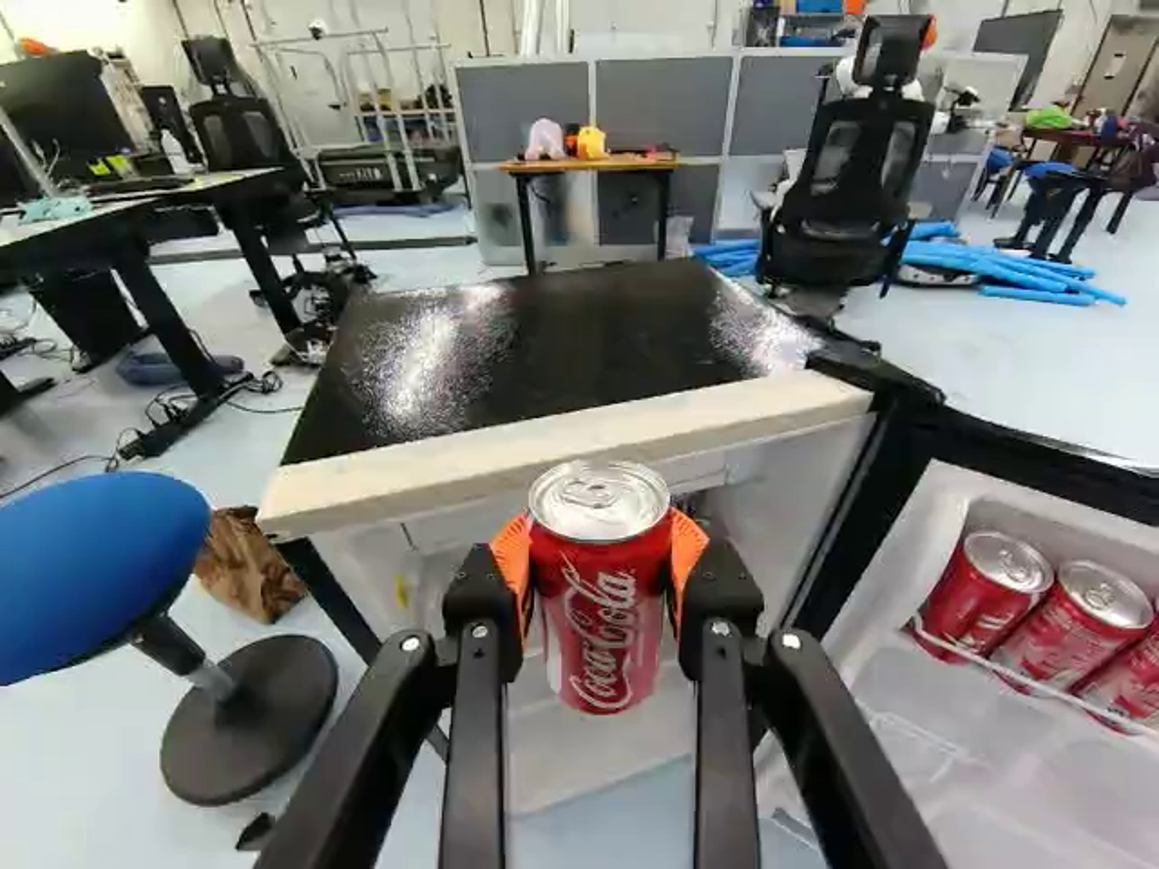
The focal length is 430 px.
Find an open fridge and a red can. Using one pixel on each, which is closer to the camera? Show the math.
Open fridge: at (526, 353), depth ≈ 39.6 cm
Red can: at (602, 614), depth ≈ 15.2 cm
Comparison: 15.2 < 39.6
Closer to the camera: red can
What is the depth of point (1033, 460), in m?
0.29
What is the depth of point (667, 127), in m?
2.64
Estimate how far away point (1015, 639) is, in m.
0.31
